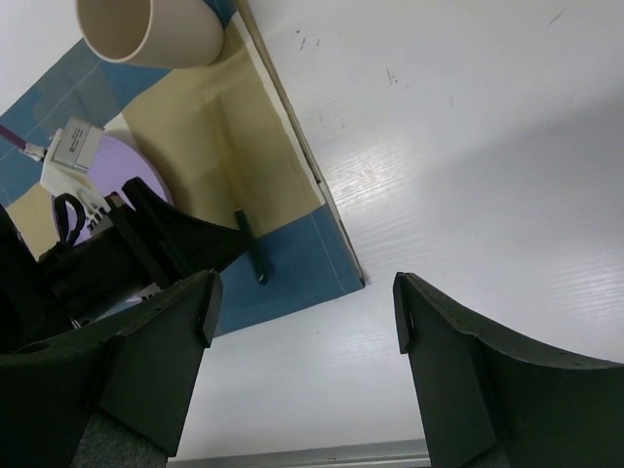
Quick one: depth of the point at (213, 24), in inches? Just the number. 13.5
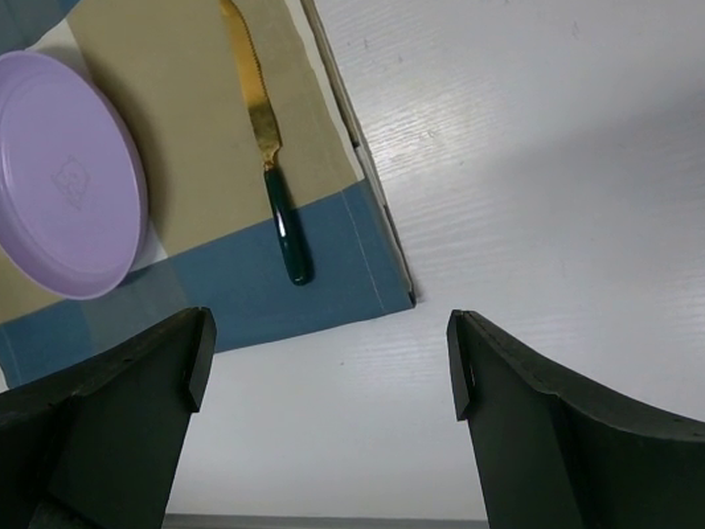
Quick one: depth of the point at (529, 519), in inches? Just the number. 3.6
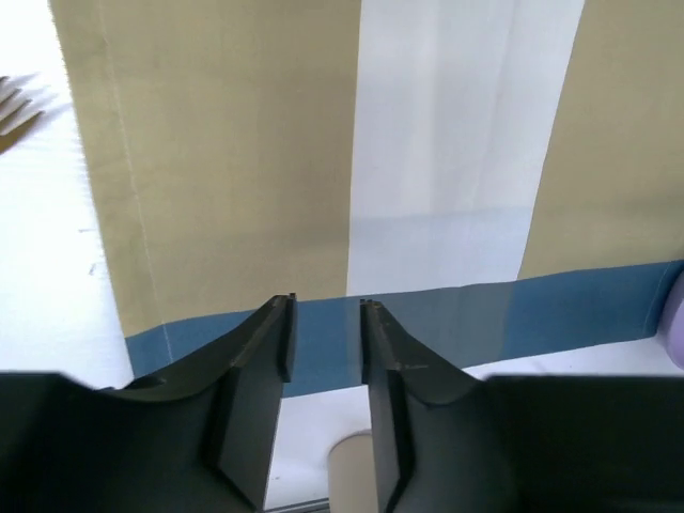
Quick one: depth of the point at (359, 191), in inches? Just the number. 10.2
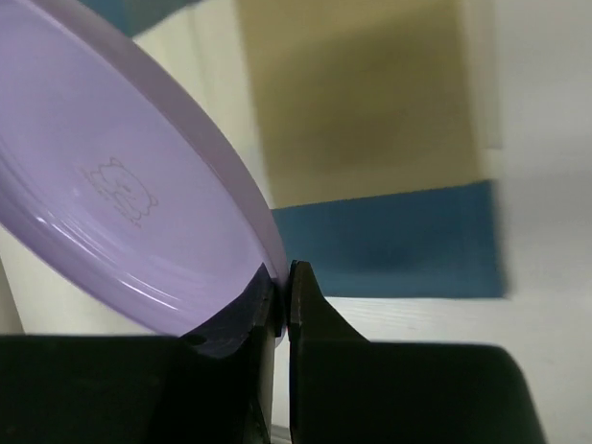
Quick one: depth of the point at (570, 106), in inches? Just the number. 9.2
